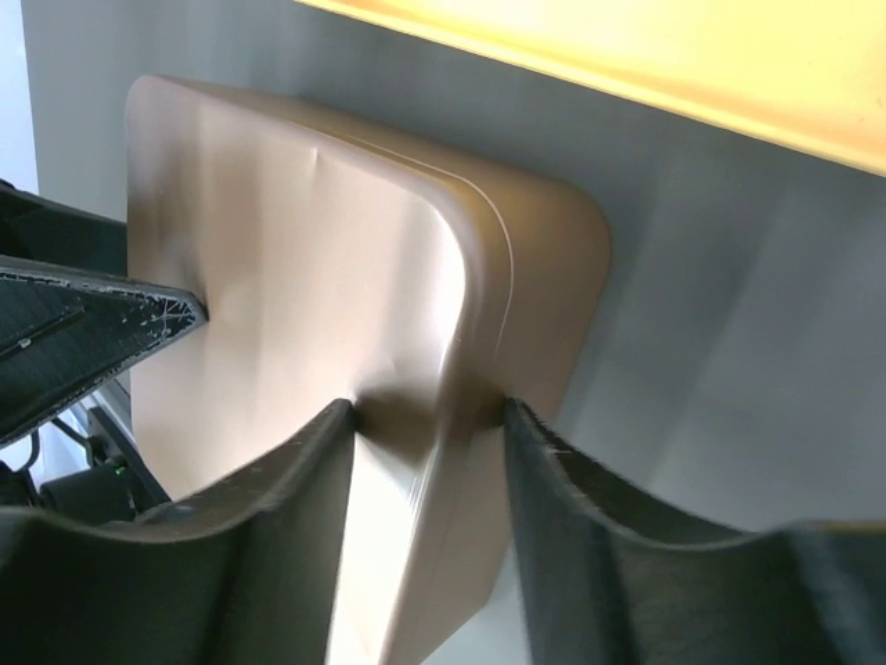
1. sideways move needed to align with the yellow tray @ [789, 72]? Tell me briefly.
82 mm right, approximately.
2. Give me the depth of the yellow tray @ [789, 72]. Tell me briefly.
About 121 mm from the camera.
